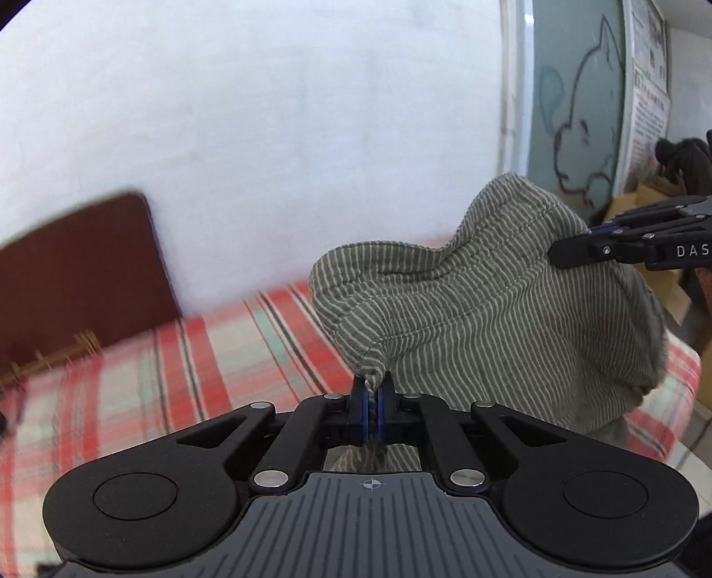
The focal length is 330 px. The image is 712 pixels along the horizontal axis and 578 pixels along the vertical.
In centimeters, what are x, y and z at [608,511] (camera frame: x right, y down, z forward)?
(4.6, 4.1, 3.8)

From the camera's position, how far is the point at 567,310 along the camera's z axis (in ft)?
0.57

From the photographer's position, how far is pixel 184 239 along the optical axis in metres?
0.50

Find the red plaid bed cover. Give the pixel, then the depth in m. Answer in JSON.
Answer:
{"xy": [177, 369], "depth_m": 0.428}

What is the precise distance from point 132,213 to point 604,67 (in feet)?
5.07

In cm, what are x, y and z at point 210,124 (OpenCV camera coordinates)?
(-22.2, -25.1, 43.5)

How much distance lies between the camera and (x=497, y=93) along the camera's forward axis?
2.215ft

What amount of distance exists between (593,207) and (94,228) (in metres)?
1.60

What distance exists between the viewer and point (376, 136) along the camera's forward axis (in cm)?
58.8

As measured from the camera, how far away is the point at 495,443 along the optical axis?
70 millimetres

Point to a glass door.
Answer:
(574, 96)

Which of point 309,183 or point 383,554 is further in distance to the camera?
point 309,183

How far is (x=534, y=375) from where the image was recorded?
166 millimetres

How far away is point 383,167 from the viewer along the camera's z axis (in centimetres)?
62.9

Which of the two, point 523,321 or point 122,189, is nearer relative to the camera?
point 523,321

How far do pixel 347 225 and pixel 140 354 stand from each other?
0.45 metres

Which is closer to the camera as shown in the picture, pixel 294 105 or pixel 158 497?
pixel 158 497

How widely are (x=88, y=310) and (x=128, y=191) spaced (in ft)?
0.69

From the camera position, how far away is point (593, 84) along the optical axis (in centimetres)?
81.6
